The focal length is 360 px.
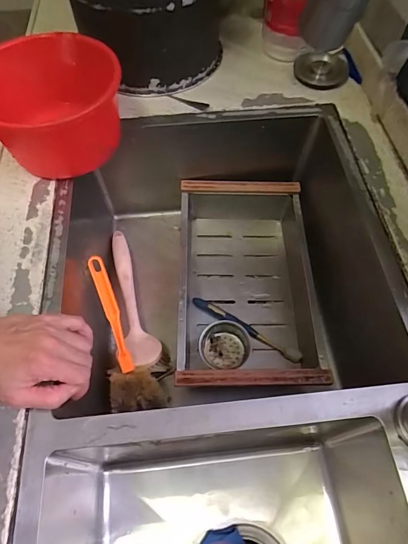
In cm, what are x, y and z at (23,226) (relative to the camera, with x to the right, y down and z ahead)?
(-21.8, -5.5, 43.7)

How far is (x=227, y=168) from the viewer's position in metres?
0.61

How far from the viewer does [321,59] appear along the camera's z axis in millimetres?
563

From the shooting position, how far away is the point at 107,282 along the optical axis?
19.11 inches

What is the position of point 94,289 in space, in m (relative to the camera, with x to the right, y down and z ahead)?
(-0.147, 0.023, 0.488)

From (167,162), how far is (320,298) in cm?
39.9

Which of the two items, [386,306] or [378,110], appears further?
[386,306]

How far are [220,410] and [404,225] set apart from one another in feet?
1.00

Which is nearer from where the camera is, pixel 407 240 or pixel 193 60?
pixel 407 240

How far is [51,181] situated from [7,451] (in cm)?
31.4

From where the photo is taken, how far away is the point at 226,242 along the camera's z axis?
650 mm

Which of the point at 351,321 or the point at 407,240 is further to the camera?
the point at 351,321

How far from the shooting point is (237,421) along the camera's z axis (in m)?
0.34

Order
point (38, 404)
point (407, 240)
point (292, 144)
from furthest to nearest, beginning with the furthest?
point (292, 144)
point (407, 240)
point (38, 404)

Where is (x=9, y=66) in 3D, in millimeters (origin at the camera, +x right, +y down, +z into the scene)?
(-243, -256, 453)

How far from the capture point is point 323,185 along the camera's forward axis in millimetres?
611

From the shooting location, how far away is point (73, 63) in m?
0.47

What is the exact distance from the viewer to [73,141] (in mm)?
398

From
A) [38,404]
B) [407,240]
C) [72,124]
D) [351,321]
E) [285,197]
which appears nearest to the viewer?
[38,404]

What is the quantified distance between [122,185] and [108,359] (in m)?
0.30

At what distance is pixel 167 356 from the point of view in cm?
54.9

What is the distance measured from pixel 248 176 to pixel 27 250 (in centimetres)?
37.7

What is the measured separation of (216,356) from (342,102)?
427 mm
